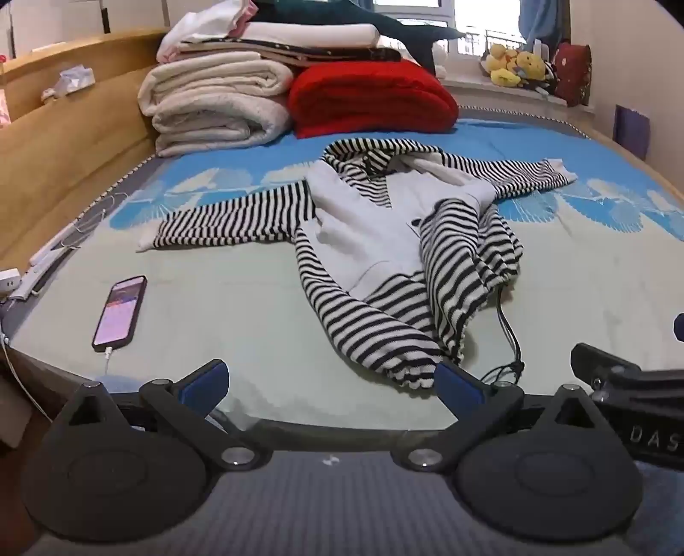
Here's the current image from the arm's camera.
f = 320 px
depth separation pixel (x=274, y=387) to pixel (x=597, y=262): 3.7 in
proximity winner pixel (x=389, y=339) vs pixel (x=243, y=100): Pixel (x=389, y=339)
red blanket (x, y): (x=372, y=98)
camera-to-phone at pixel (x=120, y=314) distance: 17.0 in
